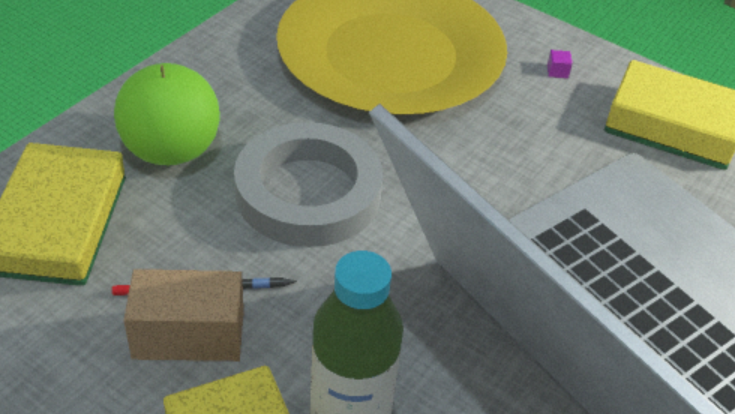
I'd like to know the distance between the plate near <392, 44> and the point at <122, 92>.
27.4 cm
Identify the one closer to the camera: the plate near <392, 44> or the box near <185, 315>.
The box
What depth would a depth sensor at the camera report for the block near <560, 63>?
88.2 cm
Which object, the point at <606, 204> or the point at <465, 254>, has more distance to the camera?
The point at <606, 204>
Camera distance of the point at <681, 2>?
242.2 cm
